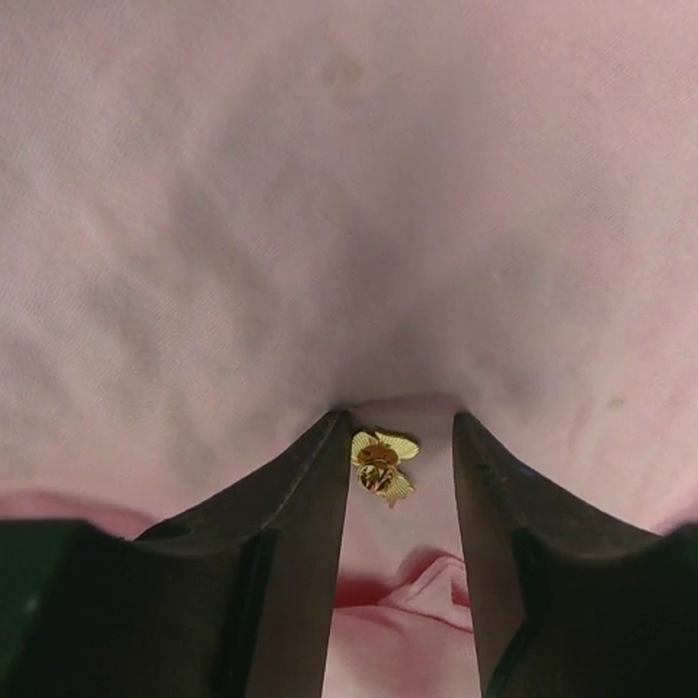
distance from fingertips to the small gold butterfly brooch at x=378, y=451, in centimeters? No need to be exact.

1 cm in a straight line.

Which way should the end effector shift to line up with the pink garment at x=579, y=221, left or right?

I'm going with right.

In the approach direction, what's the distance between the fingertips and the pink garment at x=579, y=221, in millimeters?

12 mm or so.

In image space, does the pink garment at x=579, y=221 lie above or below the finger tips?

The pink garment at x=579, y=221 appears above the finger tips in the photo.

